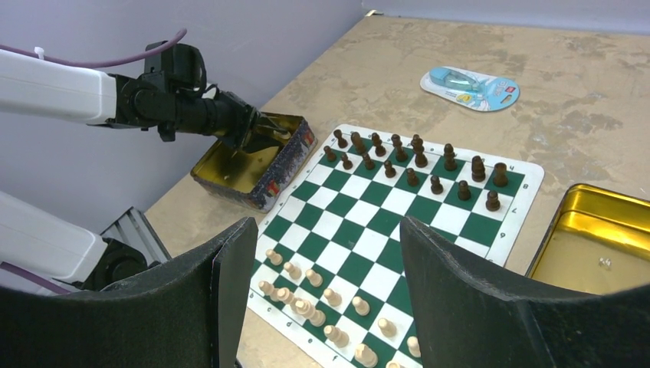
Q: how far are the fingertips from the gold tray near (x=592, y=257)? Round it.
32 cm.
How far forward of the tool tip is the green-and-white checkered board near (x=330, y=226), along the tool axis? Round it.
17 cm.
